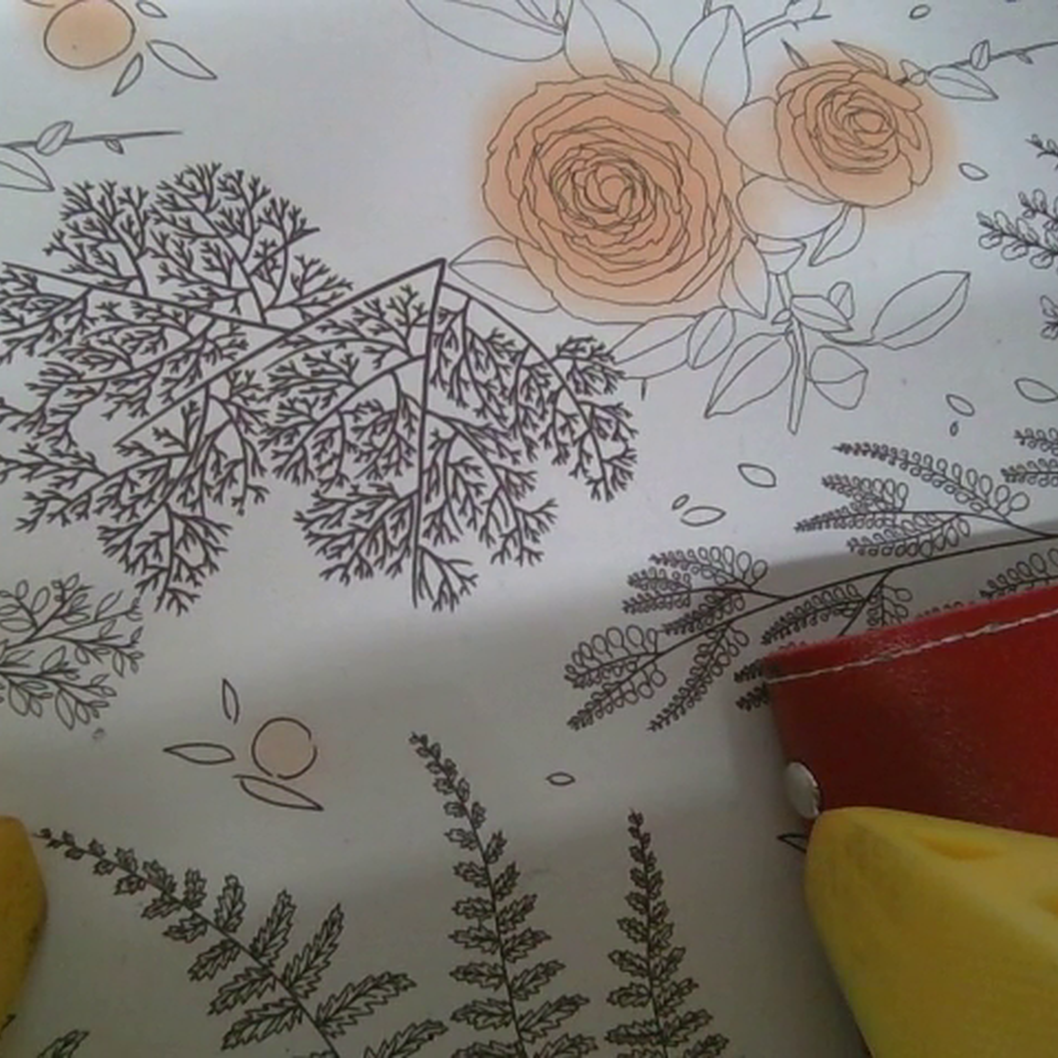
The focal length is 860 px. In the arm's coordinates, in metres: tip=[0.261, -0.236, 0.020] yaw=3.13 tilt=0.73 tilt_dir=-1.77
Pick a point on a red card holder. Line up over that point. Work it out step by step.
Red card holder: at (981, 715)
Where the gripper would land: (438, 838)
Error right in the image ≈ 0.058 m
Error up in the image ≈ 0.013 m
Image right, in the arm's axes = (cos(yaw), sin(yaw)) = (cos(3.13), sin(3.13)) = (-1.000, 0.012)
Image up, in the arm's axes = (-sin(yaw), cos(yaw)) = (-0.012, -1.000)
Move = error right × image right + error up × image up = 0.058 × (-1.000, 0.012) + 0.013 × (-0.012, -1.000) = (-0.058, -0.012) m
New position = tip + move = (0.261, -0.236) + (-0.058, -0.012) = (0.203, -0.248) m
Distance to move = √((-0.058)² + (-0.012)²) = 0.059 m
Lined up before the move (within 0.02 m)? 0.059 ≥ 0.02, so no
